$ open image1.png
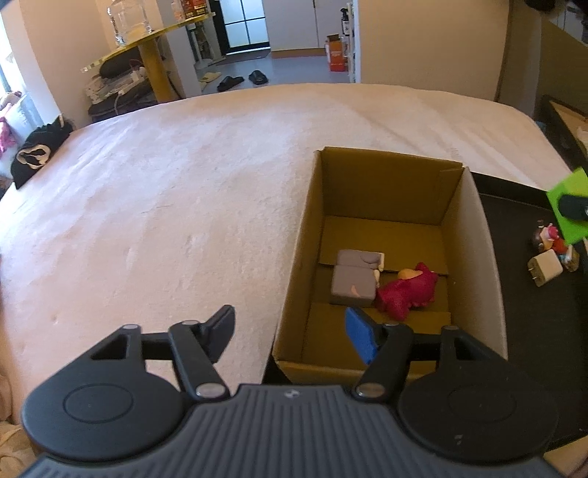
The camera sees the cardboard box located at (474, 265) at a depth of 19 centimetres.
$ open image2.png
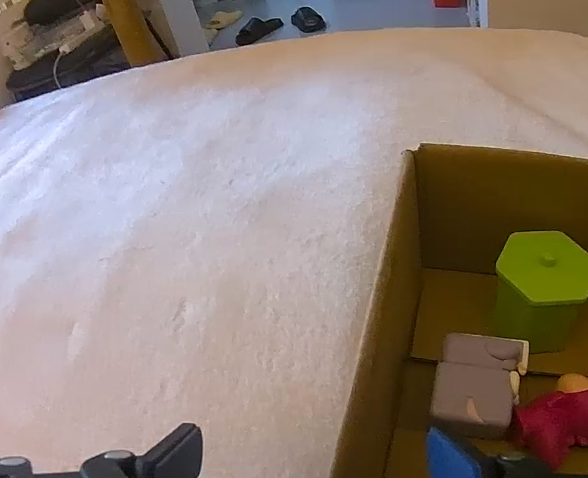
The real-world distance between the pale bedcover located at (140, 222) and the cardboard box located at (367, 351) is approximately 32 centimetres.
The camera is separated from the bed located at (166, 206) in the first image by 38 centimetres.
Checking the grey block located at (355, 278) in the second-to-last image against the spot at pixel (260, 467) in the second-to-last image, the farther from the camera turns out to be the grey block located at (355, 278) in the second-to-last image.
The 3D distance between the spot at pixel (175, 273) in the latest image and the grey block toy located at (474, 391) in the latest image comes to 25 centimetres.
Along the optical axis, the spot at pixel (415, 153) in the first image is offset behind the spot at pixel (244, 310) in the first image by 13 centimetres.
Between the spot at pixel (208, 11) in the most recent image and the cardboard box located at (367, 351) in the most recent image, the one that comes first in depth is the cardboard box located at (367, 351) in the most recent image.
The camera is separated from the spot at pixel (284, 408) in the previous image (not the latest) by 5 centimetres.
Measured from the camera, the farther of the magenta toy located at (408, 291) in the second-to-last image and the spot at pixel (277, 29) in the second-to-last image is the spot at pixel (277, 29) in the second-to-last image.
